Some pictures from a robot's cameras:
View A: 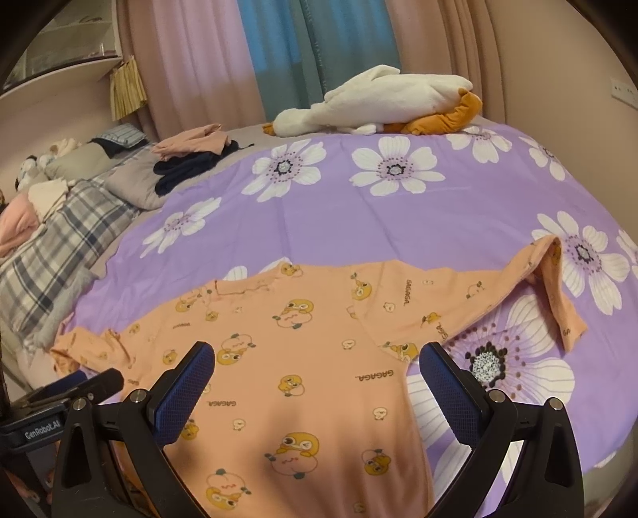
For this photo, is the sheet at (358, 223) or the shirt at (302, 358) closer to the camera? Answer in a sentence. In this photo, of the sheet at (358, 223) and the shirt at (302, 358), the one closer to the camera is the shirt.
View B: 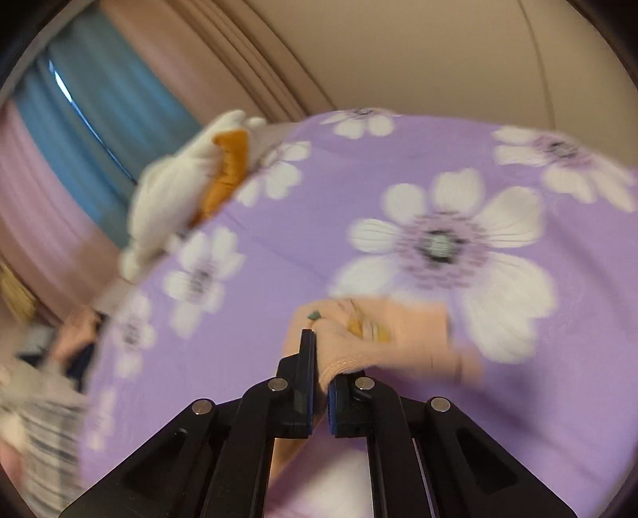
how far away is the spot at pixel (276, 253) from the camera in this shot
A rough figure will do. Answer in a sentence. Seen from the camera, the spot at pixel (276, 253) lies at a depth of 0.39m.
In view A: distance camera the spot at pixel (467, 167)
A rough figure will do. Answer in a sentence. From the lens, the spot at pixel (467, 167) is about 0.50m away.
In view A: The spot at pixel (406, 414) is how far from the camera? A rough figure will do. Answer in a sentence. As far as I can tell, the spot at pixel (406, 414) is 0.17m from the camera.
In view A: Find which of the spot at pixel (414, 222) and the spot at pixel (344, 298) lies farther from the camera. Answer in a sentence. Between the spot at pixel (414, 222) and the spot at pixel (344, 298), the greater distance from the camera belongs to the spot at pixel (414, 222).
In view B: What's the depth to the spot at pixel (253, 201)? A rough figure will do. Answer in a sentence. Along the camera's viewing axis, the spot at pixel (253, 201) is 0.53m out.
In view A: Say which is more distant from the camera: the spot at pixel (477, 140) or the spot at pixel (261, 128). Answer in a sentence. Ranking the spot at pixel (477, 140) and the spot at pixel (261, 128) by depth, the farther comes out as the spot at pixel (261, 128).
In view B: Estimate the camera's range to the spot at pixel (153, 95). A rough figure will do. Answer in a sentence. As far as I can tell, the spot at pixel (153, 95) is 0.83m from the camera.
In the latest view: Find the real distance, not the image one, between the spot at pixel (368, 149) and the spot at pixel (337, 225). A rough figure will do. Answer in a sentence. A string stretched from the spot at pixel (368, 149) to the spot at pixel (337, 225) would measure 0.23m.
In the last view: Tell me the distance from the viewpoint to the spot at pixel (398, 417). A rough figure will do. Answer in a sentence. The spot at pixel (398, 417) appears at a camera distance of 0.06m.
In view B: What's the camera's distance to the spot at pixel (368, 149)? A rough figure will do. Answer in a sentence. Along the camera's viewing axis, the spot at pixel (368, 149) is 0.46m out.
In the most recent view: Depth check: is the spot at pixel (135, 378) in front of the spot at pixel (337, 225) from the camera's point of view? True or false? false
